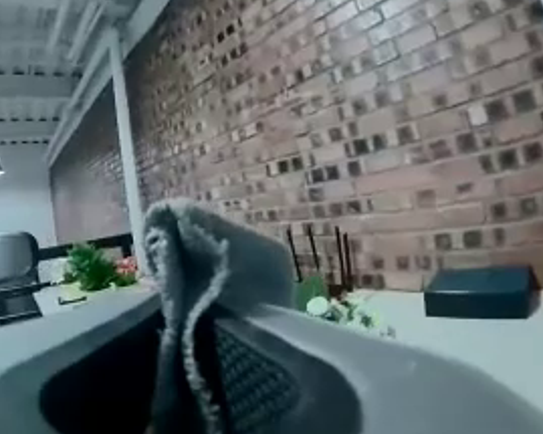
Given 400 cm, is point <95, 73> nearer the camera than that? Yes.
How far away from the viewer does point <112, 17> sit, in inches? Approx. 68.5 in.
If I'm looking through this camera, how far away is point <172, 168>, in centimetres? Approx. 171.1 cm.
